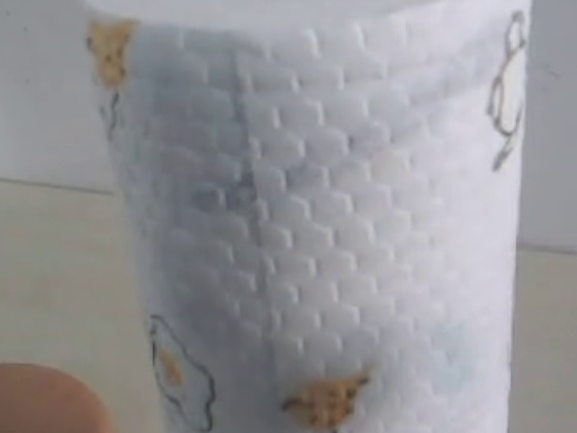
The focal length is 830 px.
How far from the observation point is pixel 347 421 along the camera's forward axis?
0.514ft

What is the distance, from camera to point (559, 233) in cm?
44.5

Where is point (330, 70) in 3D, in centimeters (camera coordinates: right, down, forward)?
(0.6, -2.2, 12.2)

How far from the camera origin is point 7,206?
556 millimetres

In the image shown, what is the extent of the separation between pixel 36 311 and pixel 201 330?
0.332 meters

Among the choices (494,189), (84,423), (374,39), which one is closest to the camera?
(374,39)

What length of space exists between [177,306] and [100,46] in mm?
49

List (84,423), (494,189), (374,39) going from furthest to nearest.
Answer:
(84,423) > (494,189) > (374,39)

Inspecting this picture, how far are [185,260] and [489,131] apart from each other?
2.24 inches

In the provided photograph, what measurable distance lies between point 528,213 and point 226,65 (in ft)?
1.150

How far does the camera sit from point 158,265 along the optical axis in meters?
0.154

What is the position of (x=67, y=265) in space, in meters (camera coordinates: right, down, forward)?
(-0.128, 0.028, 0.495)

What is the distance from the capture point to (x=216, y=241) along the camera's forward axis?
14.2 centimetres

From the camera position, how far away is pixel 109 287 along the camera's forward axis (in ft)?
1.551

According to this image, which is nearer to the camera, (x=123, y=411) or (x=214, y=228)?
(x=214, y=228)

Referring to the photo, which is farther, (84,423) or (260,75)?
(84,423)

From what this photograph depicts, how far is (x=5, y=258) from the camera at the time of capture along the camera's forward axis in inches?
20.01

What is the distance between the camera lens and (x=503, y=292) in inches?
6.37

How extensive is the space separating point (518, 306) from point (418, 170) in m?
0.310

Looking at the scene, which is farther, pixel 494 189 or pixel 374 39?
pixel 494 189

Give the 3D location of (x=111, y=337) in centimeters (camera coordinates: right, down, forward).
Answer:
(-9.1, 6.1, 44.0)

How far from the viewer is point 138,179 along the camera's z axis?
145 millimetres
